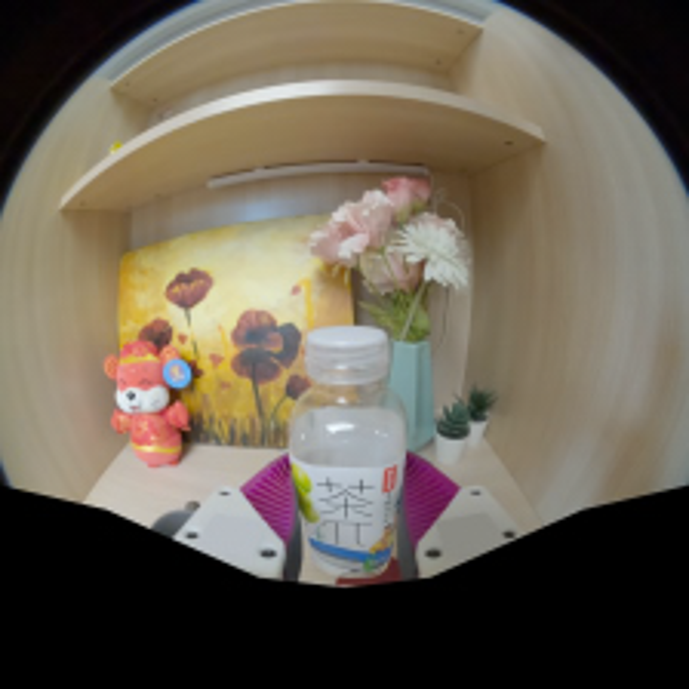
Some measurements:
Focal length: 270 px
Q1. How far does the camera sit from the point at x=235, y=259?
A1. 0.416 m

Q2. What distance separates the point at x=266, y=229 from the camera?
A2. 0.413 m

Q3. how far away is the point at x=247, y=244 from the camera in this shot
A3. 0.414 m

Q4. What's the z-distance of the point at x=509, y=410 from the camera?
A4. 0.368 m

